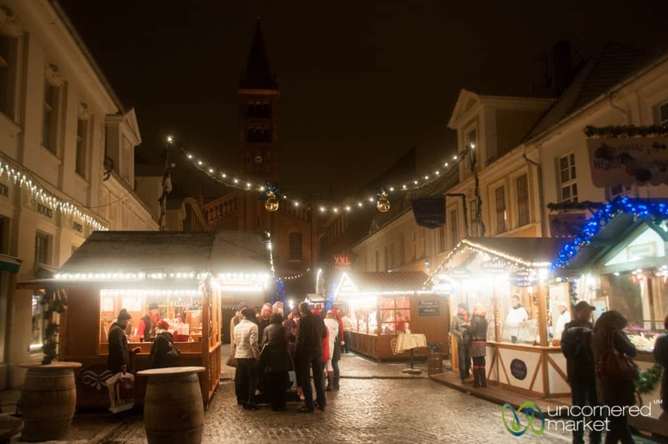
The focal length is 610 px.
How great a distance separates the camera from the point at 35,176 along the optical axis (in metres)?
14.3

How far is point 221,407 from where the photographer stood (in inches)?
472

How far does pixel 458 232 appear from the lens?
26.1 meters

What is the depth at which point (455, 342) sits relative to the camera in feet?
55.2

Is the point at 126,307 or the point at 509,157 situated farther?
the point at 509,157

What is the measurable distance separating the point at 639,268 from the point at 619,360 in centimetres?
421

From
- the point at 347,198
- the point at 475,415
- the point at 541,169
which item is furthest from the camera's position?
the point at 347,198

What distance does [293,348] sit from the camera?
527 inches

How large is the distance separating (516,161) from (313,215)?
144 feet

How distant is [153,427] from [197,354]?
464 cm

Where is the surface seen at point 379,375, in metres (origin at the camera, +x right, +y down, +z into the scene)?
(1.34, 4.47, 17.69)

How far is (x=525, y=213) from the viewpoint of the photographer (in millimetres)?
20406

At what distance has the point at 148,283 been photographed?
11.6 meters

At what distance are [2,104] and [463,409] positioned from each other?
11772 millimetres

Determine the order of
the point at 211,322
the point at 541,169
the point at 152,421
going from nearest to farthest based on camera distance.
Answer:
the point at 152,421 → the point at 211,322 → the point at 541,169

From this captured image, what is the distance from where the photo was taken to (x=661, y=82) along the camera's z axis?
14.0 meters

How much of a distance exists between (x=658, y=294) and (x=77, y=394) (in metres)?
11.3

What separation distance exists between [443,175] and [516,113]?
297 inches

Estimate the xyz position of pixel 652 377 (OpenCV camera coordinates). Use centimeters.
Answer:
(476, 233, 905)

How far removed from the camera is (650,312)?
1200cm

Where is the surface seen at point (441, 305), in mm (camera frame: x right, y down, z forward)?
(4173, 3215, 23406)

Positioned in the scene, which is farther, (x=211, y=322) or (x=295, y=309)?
(x=295, y=309)

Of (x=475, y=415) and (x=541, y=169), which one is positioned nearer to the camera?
(x=475, y=415)
